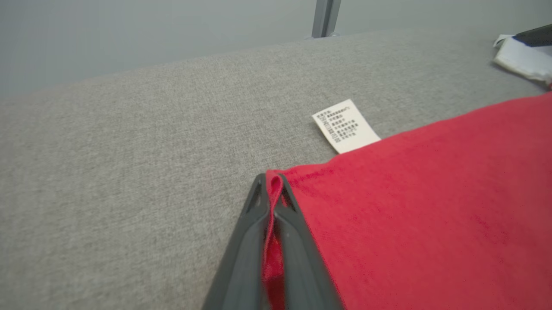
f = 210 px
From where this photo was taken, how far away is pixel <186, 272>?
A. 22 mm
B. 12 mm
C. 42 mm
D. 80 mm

D

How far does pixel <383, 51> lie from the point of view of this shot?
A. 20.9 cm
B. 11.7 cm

A

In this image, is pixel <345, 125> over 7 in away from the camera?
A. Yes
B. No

B

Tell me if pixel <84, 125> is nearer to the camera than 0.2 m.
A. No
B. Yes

B

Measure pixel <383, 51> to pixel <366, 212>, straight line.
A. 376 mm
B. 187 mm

B

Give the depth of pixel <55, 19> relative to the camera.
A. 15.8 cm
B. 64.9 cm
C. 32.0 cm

C

